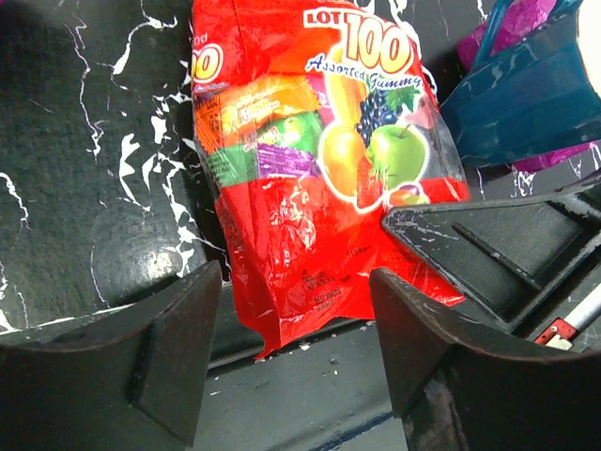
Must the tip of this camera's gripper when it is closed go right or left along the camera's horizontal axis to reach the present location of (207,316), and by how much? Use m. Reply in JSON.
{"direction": "left", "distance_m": 0.031}

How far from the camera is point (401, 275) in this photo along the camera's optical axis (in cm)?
19.2

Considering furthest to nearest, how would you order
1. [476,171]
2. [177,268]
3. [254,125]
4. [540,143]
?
[476,171]
[540,143]
[177,268]
[254,125]

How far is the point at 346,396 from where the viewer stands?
0.220 metres

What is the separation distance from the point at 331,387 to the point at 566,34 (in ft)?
0.783

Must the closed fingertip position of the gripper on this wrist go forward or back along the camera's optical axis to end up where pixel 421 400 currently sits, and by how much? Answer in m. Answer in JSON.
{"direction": "back", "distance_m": 0.056}

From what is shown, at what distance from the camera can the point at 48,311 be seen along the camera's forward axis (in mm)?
157

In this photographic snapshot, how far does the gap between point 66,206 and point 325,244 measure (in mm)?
120

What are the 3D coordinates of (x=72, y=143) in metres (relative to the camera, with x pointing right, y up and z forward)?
(-0.108, 0.040, 0.171)

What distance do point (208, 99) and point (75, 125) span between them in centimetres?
6.5

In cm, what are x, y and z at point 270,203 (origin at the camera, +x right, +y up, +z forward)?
(-1.3, 1.1, 15.8)

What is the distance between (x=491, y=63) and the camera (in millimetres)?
248

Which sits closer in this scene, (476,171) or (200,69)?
(200,69)

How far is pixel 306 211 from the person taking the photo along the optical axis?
0.164 meters

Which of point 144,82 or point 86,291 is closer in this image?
point 86,291

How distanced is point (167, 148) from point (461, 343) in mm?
169

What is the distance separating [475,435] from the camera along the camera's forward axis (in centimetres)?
6.9

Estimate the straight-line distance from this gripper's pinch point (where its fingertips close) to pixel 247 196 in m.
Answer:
0.041

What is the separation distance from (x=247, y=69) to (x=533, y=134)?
0.606 ft

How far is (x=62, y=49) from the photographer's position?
174 millimetres

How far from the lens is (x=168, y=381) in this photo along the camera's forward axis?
89 millimetres

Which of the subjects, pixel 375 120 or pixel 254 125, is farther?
pixel 375 120

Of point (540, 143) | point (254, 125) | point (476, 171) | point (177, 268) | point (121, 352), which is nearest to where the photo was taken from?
point (121, 352)

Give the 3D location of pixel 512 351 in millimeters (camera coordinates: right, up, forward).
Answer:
(39, -23, 68)

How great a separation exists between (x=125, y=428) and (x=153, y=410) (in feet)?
0.034

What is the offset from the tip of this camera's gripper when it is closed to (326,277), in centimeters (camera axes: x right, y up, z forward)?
(1.3, -0.3, 2.2)

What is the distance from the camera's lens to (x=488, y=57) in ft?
0.891
